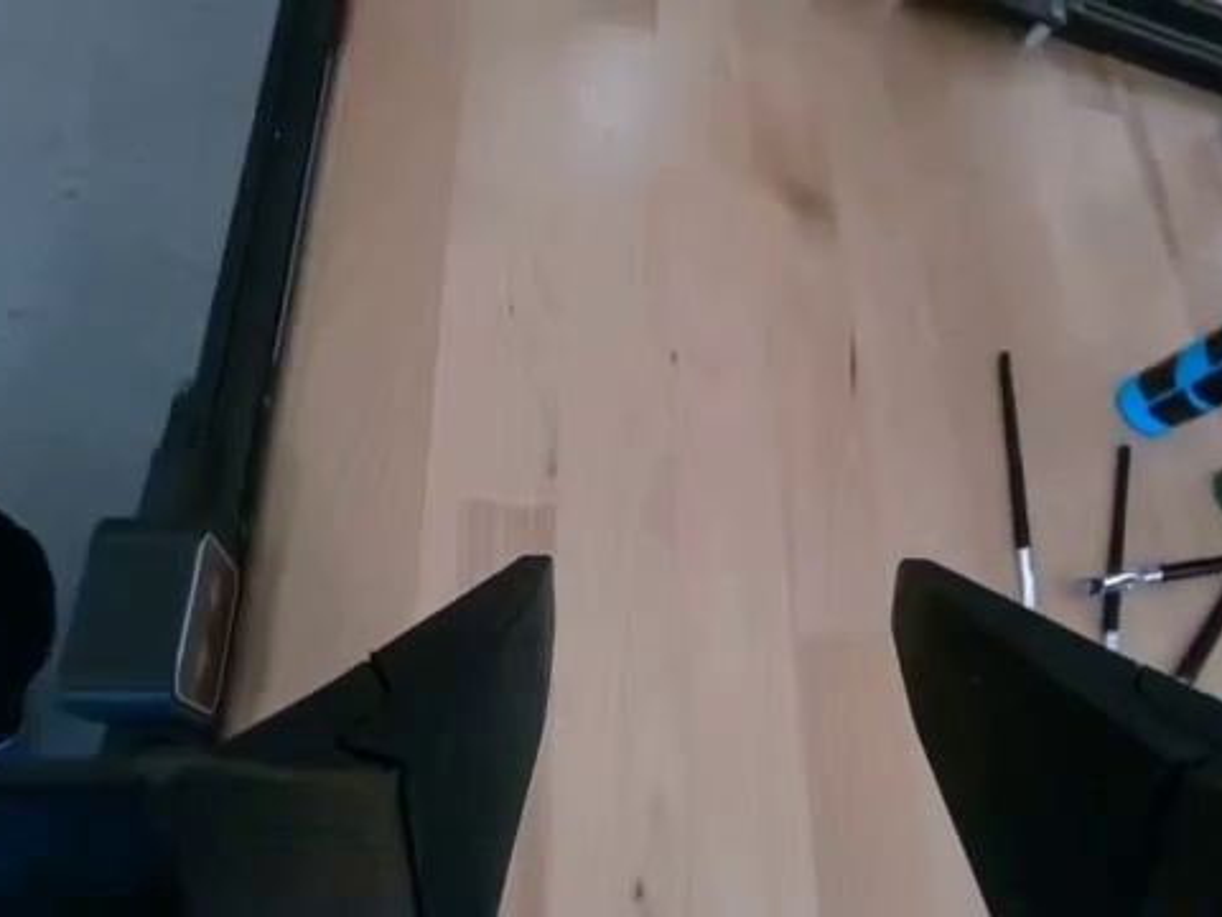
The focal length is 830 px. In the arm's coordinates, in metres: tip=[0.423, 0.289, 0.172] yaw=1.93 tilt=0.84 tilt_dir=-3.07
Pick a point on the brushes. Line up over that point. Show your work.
Brushes: at (1118, 520)
Going straight down, the gripper lands at: (517, 737)
Error right in the picture ≈ 0.283 m
Error up in the picture ≈ 0.110 m
Picture right, in the arm's axes = (cos(yaw), sin(yaw)) = (cos(1.93), sin(1.93)) = (-0.352, 0.936)
Picture up, in the arm's axes = (-sin(yaw), cos(yaw)) = (-0.936, -0.352)
Move = error right * picture right + error up * picture up = 0.283 * (-0.352, 0.936) + 0.110 * (-0.936, -0.352) = (-0.203, 0.226) m
New position = tip + move = (0.423, 0.289) + (-0.203, 0.226) = (0.220, 0.515) m
Distance to move = sqrt((-0.203)^2 + 0.226^2) = 0.304 m
Lined up already (within 0.02 m)? 0.304 >= 0.02, so no
